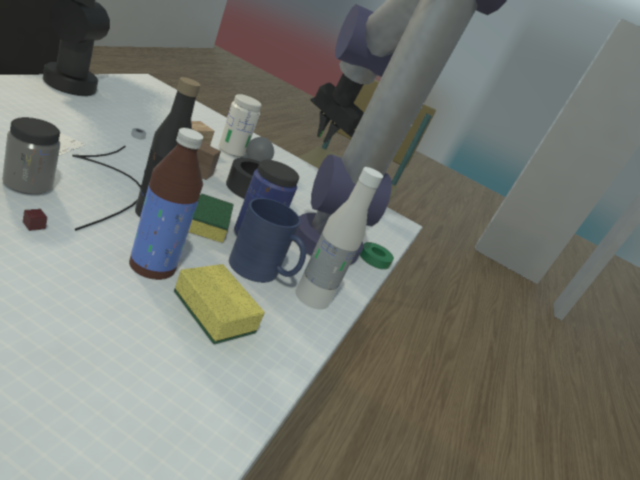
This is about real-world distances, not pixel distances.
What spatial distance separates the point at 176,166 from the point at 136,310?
0.188m

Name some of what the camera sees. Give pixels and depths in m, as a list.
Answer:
- bottle (168, 209): 0.638 m
- cube (34, 219): 0.669 m

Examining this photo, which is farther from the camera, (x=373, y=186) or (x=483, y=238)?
(x=483, y=238)

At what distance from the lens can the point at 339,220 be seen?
0.724m

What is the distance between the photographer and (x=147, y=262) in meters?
0.676

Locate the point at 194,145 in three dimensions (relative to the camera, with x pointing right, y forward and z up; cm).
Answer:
(-15.6, 62.0, 11.7)

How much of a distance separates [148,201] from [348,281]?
1.283 feet

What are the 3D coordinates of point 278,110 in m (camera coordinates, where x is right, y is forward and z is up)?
(-0.371, 4.460, 1.156)

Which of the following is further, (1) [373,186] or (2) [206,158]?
(2) [206,158]

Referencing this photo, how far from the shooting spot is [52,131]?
0.725 m

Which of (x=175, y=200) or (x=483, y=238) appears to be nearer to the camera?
(x=175, y=200)

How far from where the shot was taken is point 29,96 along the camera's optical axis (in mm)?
1023

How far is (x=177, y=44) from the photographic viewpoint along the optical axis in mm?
4935

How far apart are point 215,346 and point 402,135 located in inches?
17.92

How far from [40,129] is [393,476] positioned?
4.362 feet

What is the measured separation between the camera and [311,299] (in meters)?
0.776

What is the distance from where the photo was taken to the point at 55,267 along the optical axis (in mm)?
636

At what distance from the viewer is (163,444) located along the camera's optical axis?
48.8 cm
